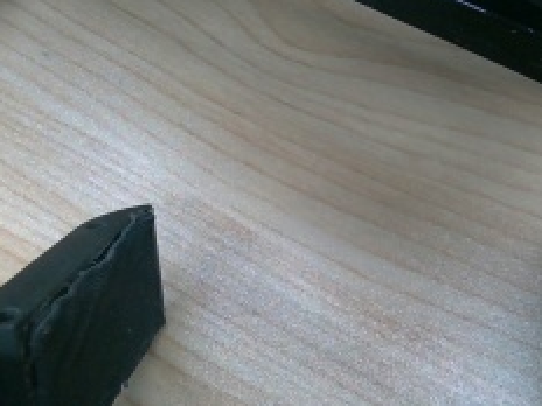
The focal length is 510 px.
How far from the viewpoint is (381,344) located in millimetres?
94

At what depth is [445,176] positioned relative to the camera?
107 mm

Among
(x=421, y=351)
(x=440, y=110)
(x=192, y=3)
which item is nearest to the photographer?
(x=421, y=351)

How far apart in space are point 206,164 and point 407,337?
0.188ft

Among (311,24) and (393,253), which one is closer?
(393,253)

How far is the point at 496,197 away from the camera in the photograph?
10.3 cm

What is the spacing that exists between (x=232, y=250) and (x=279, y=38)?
59 millimetres

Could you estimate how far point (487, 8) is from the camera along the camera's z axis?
0.11m

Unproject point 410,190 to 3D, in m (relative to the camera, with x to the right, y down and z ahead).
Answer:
(0.030, -0.003, 0.107)

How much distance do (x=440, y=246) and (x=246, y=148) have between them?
48mm

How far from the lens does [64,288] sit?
6.4 centimetres

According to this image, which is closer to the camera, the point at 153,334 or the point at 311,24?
the point at 153,334

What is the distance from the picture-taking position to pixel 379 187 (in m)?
0.11

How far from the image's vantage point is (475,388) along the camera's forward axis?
3.44 inches

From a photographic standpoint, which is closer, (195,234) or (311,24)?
(195,234)

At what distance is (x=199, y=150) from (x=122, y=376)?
0.182 ft

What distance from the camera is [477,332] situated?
92 millimetres

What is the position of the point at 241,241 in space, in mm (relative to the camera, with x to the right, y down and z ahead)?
(-6, 8, 107)

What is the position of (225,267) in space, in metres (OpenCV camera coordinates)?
(-0.009, 0.013, 0.105)

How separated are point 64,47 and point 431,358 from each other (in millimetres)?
117

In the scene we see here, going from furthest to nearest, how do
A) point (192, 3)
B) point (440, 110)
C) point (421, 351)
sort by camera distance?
point (192, 3), point (440, 110), point (421, 351)

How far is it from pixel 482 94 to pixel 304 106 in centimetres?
4.3

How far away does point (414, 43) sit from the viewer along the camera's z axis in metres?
0.12
